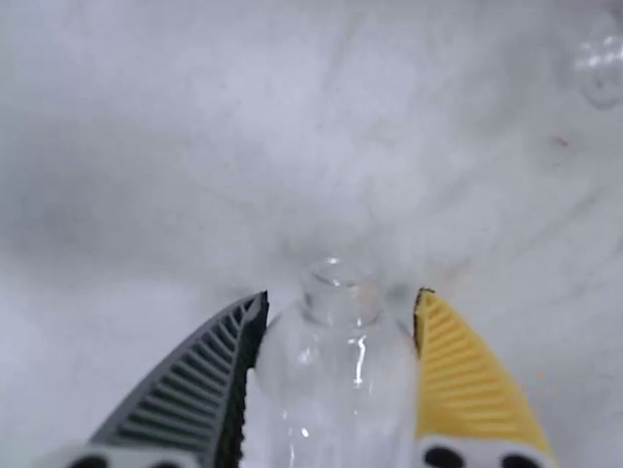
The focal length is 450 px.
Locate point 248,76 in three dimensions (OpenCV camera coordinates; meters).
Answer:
(-0.014, -0.036, 0.103)

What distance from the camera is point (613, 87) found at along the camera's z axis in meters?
0.104

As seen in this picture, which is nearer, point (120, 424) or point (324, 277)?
point (120, 424)

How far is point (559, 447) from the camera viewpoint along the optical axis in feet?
0.526

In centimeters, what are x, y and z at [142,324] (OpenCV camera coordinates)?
(-5.1, 2.7, 13.6)

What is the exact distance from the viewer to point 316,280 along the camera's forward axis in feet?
0.409

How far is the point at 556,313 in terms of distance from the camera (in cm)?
13.3

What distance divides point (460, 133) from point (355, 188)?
0.029m

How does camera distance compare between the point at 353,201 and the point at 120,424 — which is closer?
the point at 120,424

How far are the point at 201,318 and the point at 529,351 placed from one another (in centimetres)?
10.2

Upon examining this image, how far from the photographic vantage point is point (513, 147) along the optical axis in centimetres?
11.1

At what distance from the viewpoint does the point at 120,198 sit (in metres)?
0.117

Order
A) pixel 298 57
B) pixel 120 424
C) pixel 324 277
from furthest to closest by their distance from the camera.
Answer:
pixel 324 277 → pixel 298 57 → pixel 120 424

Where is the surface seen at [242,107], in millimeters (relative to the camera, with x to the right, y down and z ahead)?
(-16, -30, 107)

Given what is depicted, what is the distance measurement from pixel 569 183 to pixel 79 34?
0.122 meters

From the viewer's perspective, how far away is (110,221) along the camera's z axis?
120mm

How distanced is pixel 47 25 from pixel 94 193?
40mm

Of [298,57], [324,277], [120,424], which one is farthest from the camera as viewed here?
[324,277]

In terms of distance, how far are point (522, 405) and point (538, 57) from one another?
75 mm

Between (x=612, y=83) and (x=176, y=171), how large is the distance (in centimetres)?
10.6

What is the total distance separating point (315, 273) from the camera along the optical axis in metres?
0.125

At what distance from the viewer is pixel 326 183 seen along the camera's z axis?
11.5 centimetres

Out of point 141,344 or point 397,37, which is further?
point 141,344
